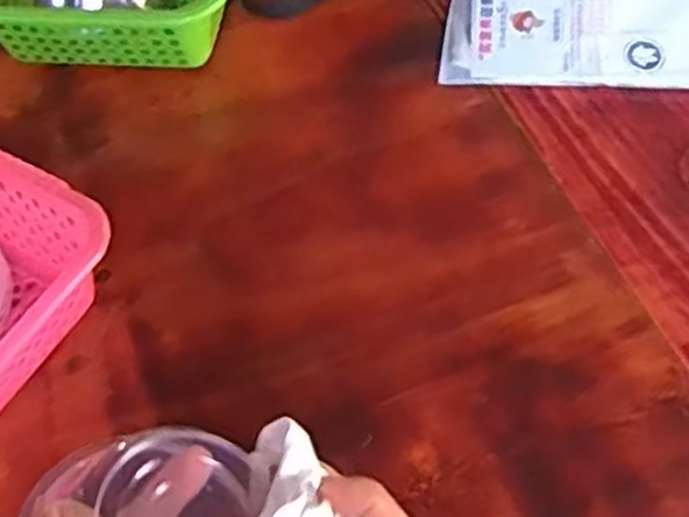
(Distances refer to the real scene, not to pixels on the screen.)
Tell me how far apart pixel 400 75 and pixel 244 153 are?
0.139 meters

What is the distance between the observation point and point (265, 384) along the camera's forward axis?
0.539 metres

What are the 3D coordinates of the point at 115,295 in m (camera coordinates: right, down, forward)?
(-0.152, 0.024, 0.580)

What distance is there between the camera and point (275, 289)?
22.73 inches

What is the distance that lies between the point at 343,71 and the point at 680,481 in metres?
0.376

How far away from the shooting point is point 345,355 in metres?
0.548

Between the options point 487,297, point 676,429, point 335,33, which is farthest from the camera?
point 335,33

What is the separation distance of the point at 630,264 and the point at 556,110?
0.137 meters

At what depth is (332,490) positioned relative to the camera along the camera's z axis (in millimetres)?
358

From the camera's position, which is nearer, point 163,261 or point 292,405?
point 292,405

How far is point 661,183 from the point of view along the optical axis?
61.0cm

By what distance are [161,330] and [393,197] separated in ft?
0.594

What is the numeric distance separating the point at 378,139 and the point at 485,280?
140 millimetres

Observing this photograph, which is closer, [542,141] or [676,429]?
[676,429]

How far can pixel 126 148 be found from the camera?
657 millimetres

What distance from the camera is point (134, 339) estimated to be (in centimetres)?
55.8

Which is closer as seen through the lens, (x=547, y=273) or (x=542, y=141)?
(x=547, y=273)

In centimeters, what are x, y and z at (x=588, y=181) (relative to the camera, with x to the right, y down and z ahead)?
(16.9, -5.4, 61.1)

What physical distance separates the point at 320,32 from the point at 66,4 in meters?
0.199

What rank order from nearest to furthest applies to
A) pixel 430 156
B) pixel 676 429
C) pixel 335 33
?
pixel 676 429
pixel 430 156
pixel 335 33

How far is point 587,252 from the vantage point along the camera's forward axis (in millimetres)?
582

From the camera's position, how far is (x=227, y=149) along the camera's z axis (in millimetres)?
646

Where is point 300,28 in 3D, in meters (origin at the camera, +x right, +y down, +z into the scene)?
(-0.036, -0.189, 0.715)
